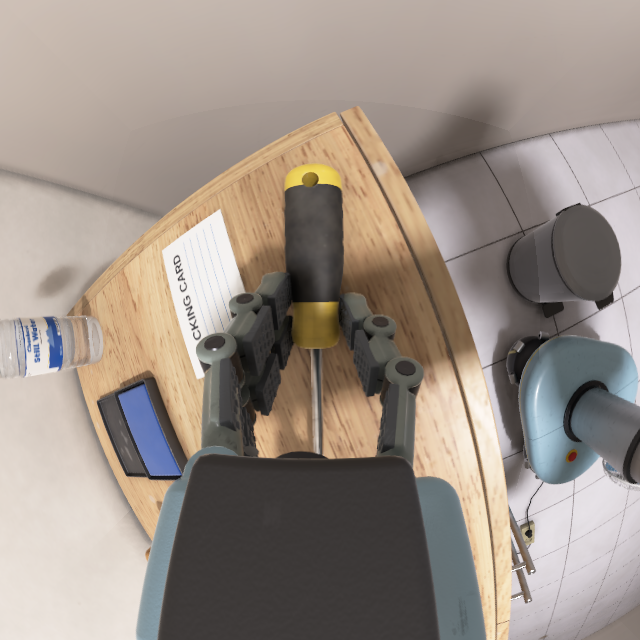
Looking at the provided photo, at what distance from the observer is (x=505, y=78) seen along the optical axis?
0.418 meters

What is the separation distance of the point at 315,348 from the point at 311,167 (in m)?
0.096

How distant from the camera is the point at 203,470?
0.032 meters

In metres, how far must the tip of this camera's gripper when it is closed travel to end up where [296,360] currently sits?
0.065

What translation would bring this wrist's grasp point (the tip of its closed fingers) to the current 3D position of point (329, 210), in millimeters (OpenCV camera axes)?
(7, -53, -12)

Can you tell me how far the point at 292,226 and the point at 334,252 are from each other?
25 mm

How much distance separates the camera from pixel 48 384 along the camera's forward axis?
258 mm

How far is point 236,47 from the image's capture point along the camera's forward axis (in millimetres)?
267

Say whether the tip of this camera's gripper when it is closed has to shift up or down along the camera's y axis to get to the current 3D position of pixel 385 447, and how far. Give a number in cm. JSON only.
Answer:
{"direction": "down", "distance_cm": 3.9}

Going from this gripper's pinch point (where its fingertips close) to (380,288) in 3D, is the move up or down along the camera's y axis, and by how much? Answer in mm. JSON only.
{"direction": "up", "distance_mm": 19}

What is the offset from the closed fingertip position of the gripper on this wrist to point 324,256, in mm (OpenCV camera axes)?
(4, -29, -10)

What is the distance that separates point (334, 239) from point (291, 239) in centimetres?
2.2

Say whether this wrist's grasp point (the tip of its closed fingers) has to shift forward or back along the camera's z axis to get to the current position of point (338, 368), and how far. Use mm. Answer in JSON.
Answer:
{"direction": "forward", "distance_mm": 47}

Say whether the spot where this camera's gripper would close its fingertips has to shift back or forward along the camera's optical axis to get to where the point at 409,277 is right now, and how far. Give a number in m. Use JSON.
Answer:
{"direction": "forward", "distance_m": 0.031}

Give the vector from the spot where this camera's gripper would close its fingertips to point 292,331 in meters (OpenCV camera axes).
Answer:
(-0.012, 0.008, 0.001)

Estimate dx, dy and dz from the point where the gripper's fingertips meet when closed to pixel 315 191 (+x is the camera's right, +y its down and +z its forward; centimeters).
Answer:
(0.0, -6.4, -1.3)

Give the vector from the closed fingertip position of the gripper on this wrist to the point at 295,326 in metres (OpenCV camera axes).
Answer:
(-0.010, 0.005, -0.002)

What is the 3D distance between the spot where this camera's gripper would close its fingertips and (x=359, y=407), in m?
0.082

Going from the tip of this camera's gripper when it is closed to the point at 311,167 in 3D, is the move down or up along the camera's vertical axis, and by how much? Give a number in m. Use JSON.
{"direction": "up", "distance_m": 0.079}

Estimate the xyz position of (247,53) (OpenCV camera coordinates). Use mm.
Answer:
(-113, -416, 286)
